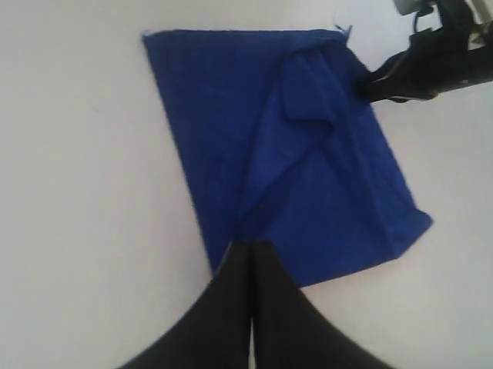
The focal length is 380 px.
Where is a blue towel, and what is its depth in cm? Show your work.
Pixel: (290, 165)
Edges: (257, 31), (331, 277)
Size in pixels = sqrt((331 - 257)^2 + (277 - 31)^2) = 257 px
Physical size: about 31.2 cm
Depth = focal length * physical size / size in pixels = 380 * 31.2 / 257 = 46.1 cm
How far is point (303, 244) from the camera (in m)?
0.396
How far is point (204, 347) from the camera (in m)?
0.065
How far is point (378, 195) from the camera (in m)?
0.455
